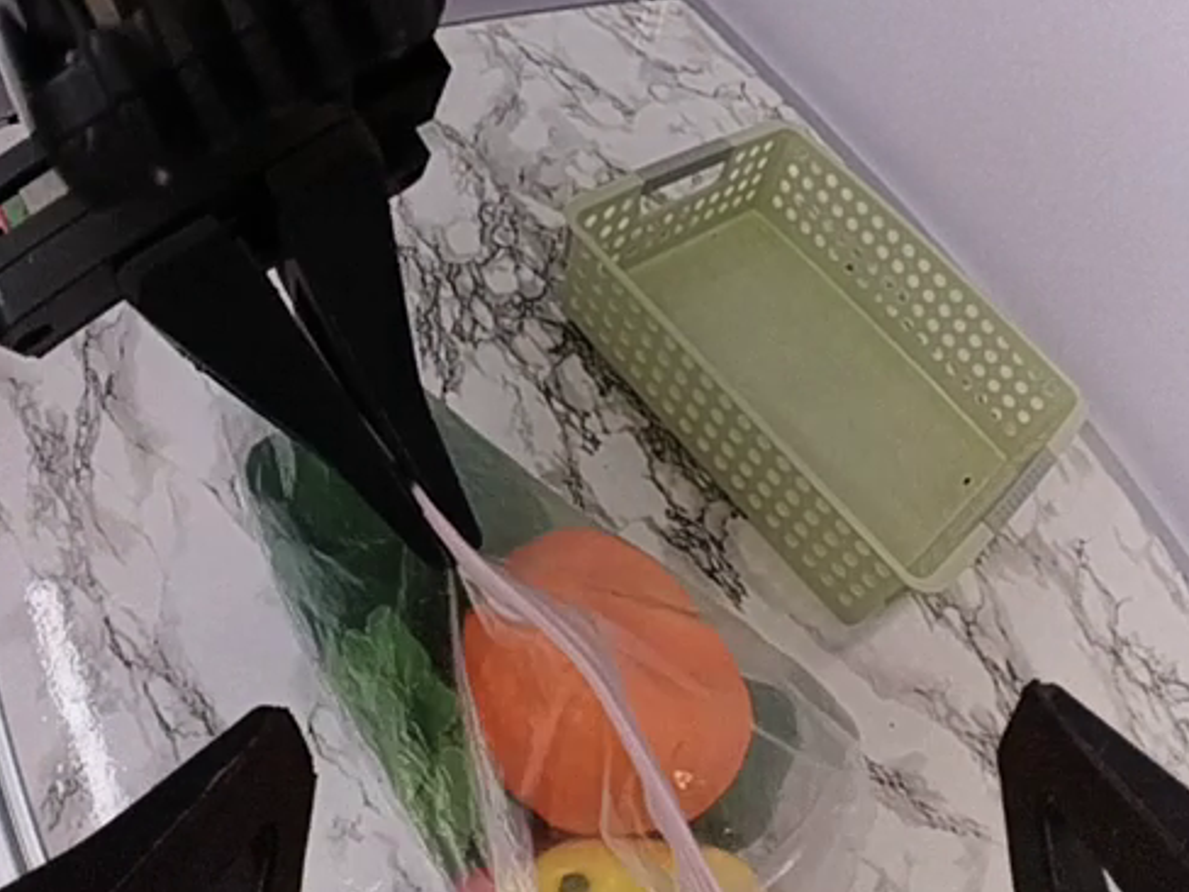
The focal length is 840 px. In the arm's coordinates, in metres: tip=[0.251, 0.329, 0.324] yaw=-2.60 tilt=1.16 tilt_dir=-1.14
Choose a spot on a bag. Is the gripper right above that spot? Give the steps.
Bag: at (598, 749)
Spot straight below the gripper: (559, 819)
Error right in the image ≈ 0.006 m
Error up in the image ≈ 0.013 m
Image right, in the arm's axes = (cos(yaw), sin(yaw)) = (cos(-2.60), sin(-2.60)) = (-0.857, -0.516)
Image up, in the arm's axes = (-sin(yaw), cos(yaw)) = (0.516, -0.857)
Move = error right × image right + error up × image up = 0.006 × (-0.857, -0.516) + 0.013 × (0.516, -0.857) = (0.002, -0.014) m
New position = tip + move = (0.251, 0.329) + (0.002, -0.014) = (0.253, 0.315) m
Length of the move = √(0.002² + (-0.014)²) = 0.014 m
Lined up (within 0.02 m)? 0.014 < 0.02, so yes
